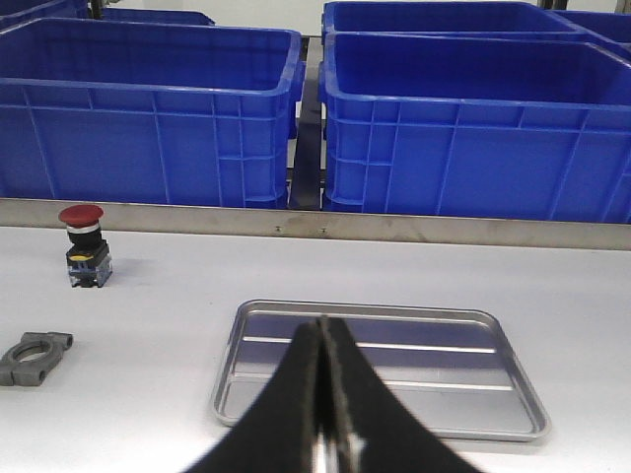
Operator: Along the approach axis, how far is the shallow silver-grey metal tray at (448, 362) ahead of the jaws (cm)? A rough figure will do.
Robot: 24 cm
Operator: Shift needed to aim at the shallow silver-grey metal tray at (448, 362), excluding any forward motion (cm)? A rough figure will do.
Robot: right 11 cm, then down 17 cm
